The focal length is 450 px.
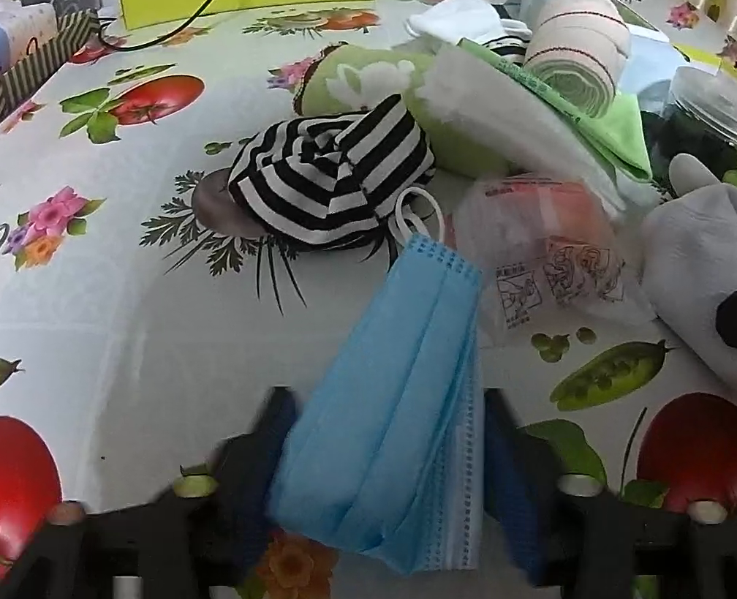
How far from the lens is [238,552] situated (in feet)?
0.224

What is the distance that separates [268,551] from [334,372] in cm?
5.4

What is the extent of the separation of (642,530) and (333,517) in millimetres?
60

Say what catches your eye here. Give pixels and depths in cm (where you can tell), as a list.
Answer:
- black-and-white striped cloth (327, 175): 14.8 cm
- grey glove (729, 263): 11.5 cm
- folded blue face mask (392, 431): 9.3 cm
- clear plastic packet (539, 249)
- rolled white towel (575, 44): 15.5 cm
- fruit-print tablecloth (107, 351): 14.0 cm

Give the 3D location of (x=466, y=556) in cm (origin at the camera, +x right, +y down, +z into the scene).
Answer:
(2.2, 5.8, 8.8)

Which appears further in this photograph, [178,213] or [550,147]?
[178,213]

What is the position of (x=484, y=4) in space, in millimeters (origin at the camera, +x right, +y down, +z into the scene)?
(76, -196, 245)

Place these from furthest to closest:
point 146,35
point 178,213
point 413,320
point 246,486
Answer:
point 146,35, point 178,213, point 413,320, point 246,486

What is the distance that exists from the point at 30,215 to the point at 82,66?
0.220 meters

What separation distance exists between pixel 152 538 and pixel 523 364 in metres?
0.118

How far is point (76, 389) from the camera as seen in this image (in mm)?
130

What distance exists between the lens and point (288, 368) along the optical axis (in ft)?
0.453

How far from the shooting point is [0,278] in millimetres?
159

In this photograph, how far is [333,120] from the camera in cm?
17.0

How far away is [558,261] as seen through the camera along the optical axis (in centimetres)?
14.1

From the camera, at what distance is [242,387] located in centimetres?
13.4

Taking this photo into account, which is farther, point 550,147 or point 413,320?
point 550,147

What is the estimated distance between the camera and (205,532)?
7.1cm
